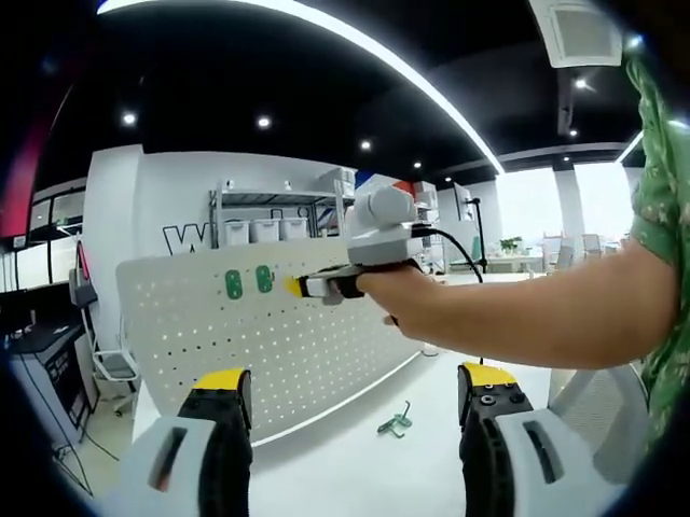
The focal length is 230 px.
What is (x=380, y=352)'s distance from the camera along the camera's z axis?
1.764 ft

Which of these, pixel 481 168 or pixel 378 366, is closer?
pixel 378 366

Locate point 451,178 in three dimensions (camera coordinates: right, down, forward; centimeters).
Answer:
(266.0, -226.6, 532.4)

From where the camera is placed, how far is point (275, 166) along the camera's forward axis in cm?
286.3

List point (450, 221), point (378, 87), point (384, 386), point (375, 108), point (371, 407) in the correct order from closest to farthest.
point (371, 407)
point (384, 386)
point (378, 87)
point (375, 108)
point (450, 221)

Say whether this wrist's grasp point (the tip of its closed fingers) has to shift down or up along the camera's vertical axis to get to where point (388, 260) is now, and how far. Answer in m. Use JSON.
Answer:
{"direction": "up", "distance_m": 0.054}

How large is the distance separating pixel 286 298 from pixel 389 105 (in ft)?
10.18

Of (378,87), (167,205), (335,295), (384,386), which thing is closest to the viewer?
(335,295)

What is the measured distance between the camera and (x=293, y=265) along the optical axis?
38.9cm

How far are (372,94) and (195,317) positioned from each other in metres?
2.97

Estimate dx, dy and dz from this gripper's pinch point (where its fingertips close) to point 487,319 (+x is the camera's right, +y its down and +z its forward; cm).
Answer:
(10.7, -0.8, 2.4)

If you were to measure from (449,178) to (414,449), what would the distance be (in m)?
6.15

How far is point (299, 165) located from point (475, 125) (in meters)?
3.02

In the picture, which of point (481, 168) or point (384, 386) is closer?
point (384, 386)

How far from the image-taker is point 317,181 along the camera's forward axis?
329.4cm

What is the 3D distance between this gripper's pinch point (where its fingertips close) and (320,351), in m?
0.33

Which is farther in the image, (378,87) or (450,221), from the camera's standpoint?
(450,221)

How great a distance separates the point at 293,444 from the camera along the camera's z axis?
32.3cm

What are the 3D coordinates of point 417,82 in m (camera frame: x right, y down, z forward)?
(0.607, -1.642, 1.511)

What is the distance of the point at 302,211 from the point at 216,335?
9.937 ft

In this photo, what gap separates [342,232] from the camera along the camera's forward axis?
2.77 m

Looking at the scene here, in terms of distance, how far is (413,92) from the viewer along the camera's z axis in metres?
2.21

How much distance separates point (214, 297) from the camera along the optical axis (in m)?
0.29

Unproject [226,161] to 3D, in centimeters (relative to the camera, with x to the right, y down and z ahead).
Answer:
(-157.2, -130.8, 238.0)

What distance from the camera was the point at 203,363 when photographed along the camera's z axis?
0.895ft

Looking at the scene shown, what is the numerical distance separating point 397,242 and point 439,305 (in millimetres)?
69

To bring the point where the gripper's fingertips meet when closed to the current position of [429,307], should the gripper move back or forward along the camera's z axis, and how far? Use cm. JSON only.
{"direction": "forward", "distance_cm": 6.0}
